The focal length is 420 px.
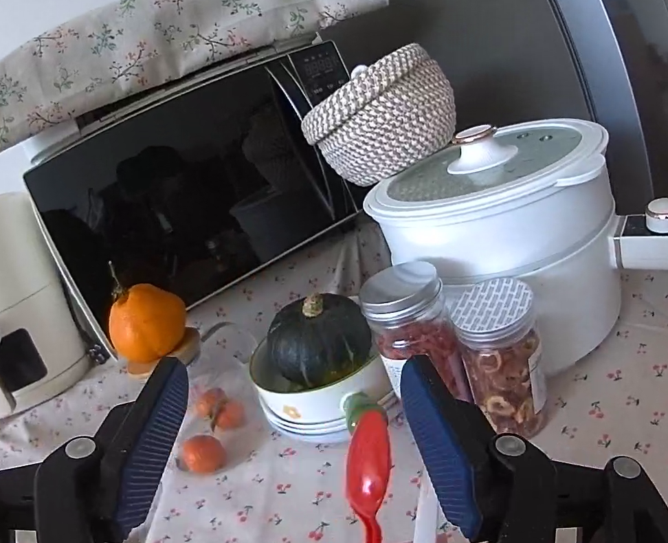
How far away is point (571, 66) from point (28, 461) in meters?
0.90

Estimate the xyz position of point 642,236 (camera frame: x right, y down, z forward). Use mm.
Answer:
(239, -24, 263)

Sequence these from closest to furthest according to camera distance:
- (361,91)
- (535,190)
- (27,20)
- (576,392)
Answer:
1. (535,190)
2. (576,392)
3. (361,91)
4. (27,20)

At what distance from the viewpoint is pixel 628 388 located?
10.78 inches

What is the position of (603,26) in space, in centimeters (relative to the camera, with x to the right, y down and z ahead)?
(32.9, -28.2, 36.4)

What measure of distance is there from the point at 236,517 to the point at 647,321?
41.2 centimetres

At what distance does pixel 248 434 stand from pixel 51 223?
12.68 inches

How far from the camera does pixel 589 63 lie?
0.41 meters

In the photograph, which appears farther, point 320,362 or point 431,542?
point 320,362

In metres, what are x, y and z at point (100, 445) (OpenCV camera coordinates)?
(-0.046, 0.036, 0.071)

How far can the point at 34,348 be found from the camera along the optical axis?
17.79 inches

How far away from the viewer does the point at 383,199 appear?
359mm

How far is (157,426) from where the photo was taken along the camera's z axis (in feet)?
0.28

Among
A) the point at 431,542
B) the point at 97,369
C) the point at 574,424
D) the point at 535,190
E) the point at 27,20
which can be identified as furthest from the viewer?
the point at 27,20

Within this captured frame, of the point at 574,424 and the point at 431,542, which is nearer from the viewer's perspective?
the point at 431,542

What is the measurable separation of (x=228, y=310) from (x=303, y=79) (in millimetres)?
323

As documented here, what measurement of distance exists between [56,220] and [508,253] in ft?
1.48

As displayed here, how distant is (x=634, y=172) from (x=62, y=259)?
709 mm

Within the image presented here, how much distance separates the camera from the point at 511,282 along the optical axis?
276 millimetres

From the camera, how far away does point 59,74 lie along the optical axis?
1.173 ft

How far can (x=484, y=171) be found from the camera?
325 mm

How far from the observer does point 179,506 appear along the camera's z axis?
34.3 centimetres

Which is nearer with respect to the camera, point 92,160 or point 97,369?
point 92,160
